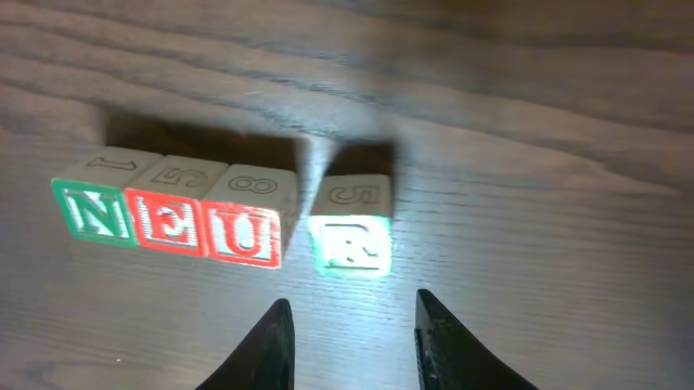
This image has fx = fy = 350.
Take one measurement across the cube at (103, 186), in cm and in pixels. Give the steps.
Real size ≈ 4.1 cm
Edges: (94, 241), (110, 147)
Apparent size = √((110 − 94)² + (241 − 147)²) = 95 px
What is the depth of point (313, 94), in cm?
13.4
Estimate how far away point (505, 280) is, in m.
0.170
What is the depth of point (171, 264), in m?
0.194
